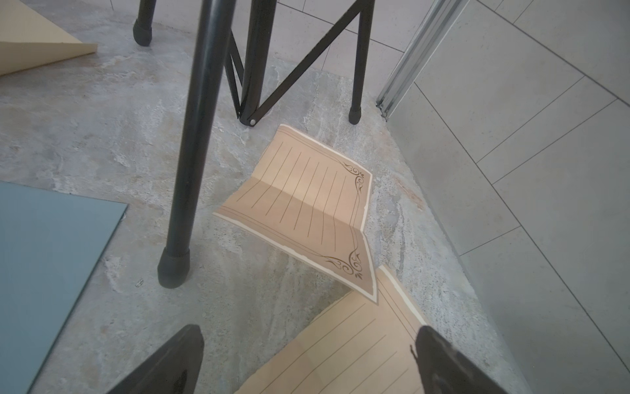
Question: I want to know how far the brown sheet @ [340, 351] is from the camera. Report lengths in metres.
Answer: 0.166

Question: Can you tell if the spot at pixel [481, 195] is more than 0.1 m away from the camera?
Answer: Yes

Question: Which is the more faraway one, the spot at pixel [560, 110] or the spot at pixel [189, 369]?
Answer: spot at pixel [560, 110]

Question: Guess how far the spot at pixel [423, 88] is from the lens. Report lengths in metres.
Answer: 0.354

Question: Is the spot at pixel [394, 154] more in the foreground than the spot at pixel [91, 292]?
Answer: No

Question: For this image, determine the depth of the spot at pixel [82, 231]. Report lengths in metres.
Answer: 0.156

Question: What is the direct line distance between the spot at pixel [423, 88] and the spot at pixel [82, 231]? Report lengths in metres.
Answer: 0.446

